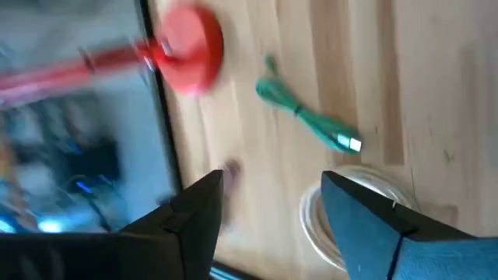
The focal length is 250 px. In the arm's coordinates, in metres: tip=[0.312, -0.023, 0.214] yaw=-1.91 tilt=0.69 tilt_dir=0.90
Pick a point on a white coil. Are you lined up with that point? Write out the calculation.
White coil: pixel (316, 222)
Going straight down, the gripper lands at: (381, 136)
Offset right in the picture ≈ -0.078 m
Offset up in the picture ≈ -0.127 m
Picture right, in the arm's axes = (cos(yaw), sin(yaw)) = (cos(-1.91), sin(-1.91)) = (-0.333, -0.943)
Picture up, in the arm's axes = (-sin(yaw), cos(yaw)) = (0.943, -0.333)
Move = offset right * picture right + offset up * picture up = -0.078 * (-0.333, -0.943) + (-0.127) * (0.943, -0.333) = (-0.094, 0.116) m
New position = tip + move = (0.312, -0.023) + (-0.094, 0.116) = (0.218, 0.093) m
Distance to move = sqrt((-0.094)^2 + 0.116^2) = 0.149 m
Lined up (within 0.02 m)? 0.149 >= 0.02, so no
